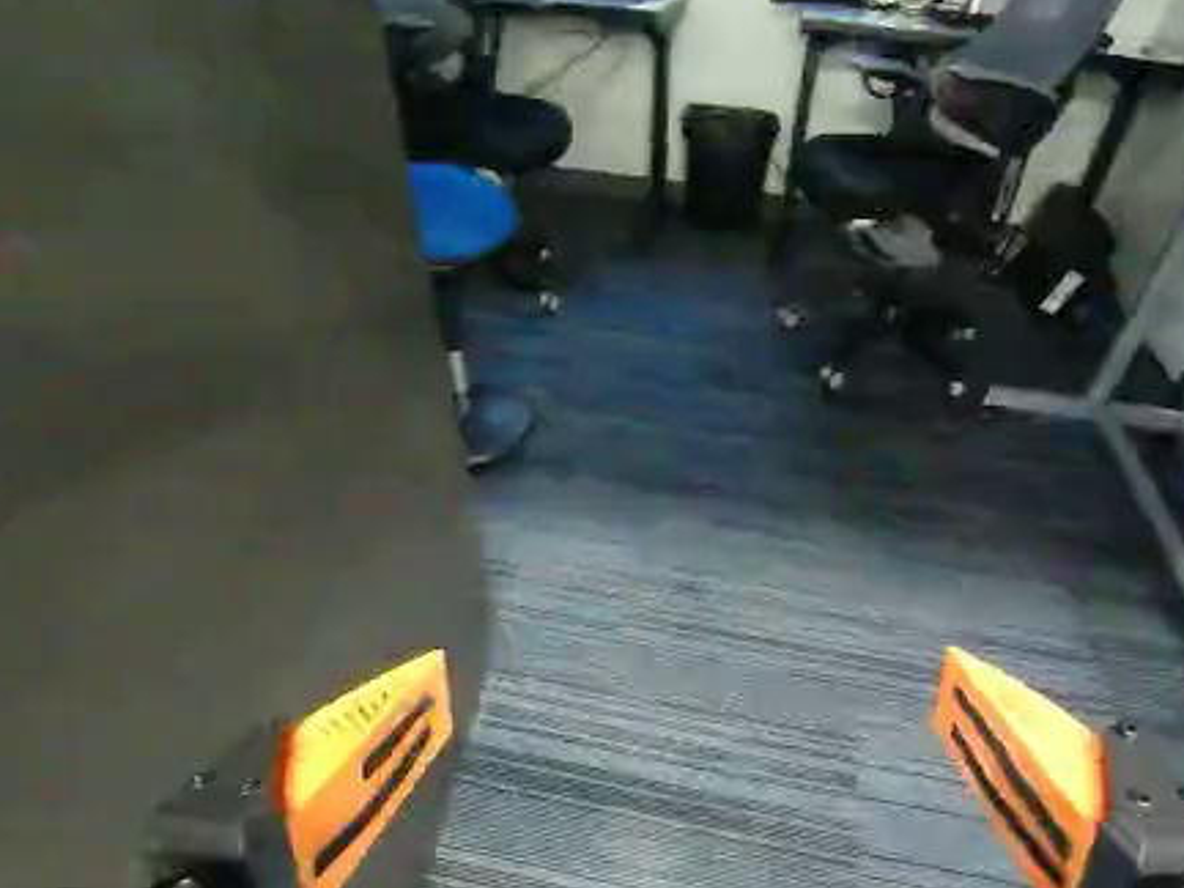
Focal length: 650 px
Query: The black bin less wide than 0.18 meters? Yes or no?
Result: no
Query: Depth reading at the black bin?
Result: 2.51 meters
